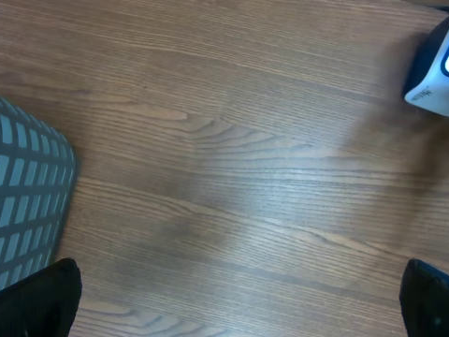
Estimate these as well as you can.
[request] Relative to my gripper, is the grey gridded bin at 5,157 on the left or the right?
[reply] Left
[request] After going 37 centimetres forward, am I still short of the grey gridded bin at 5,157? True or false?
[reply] False
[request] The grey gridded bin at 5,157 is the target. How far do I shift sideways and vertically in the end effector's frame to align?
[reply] Left by 18.5 centimetres and down by 2.5 centimetres
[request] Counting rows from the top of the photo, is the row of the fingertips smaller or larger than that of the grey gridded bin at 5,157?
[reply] Larger
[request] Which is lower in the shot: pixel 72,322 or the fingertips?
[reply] Pixel 72,322
